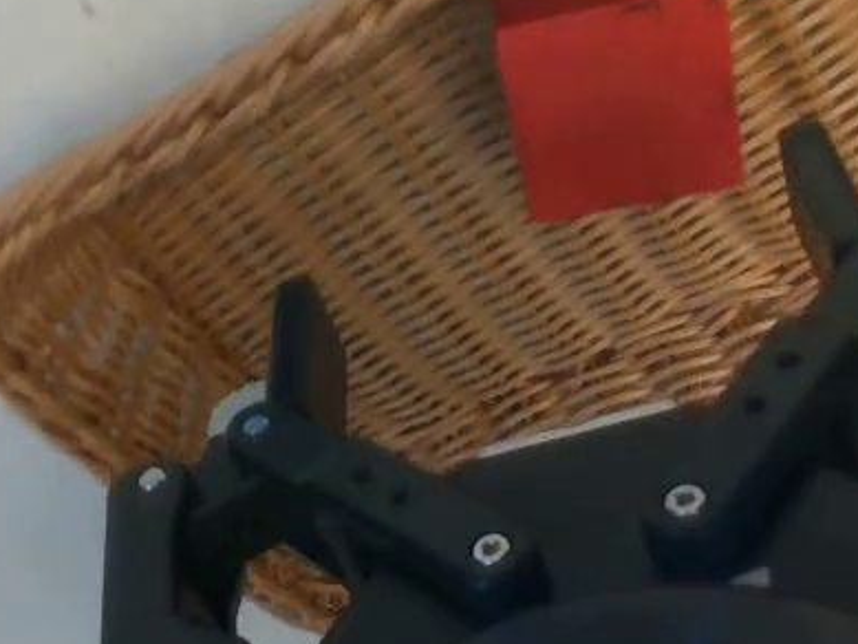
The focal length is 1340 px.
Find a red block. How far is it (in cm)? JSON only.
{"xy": [612, 16], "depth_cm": 28.6}
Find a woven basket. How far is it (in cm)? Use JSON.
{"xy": [342, 157], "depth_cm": 36.7}
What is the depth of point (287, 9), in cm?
35.4
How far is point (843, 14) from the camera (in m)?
0.342
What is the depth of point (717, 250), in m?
0.389
